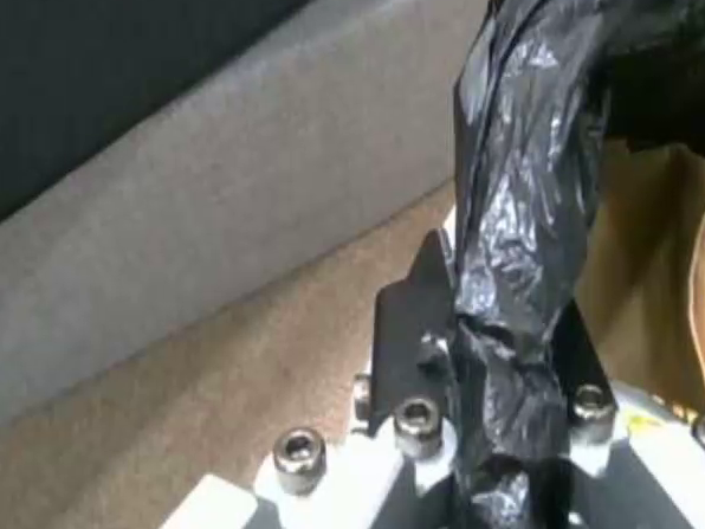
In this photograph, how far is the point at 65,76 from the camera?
28.0 cm

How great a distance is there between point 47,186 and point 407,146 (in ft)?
0.781

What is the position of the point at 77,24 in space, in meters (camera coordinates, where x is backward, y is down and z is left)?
(-0.273, -0.082, 0.125)

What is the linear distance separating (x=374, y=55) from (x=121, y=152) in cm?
16.1

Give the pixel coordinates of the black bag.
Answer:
[530, 157]

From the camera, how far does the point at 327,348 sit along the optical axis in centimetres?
40.0

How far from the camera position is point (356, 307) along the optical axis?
1.372 feet

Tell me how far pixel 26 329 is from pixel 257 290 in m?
0.144

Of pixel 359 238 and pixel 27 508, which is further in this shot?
pixel 359 238

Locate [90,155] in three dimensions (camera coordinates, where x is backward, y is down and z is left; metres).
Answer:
(-0.307, -0.042, 0.135)

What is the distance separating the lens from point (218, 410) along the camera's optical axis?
381 millimetres

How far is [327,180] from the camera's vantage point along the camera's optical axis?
1.340 ft

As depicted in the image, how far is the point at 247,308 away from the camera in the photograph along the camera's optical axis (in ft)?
1.365

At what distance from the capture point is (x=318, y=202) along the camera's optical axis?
0.414 meters

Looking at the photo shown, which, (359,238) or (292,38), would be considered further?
(359,238)

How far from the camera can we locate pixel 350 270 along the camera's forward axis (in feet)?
1.427

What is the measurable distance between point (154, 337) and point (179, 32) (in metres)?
0.162
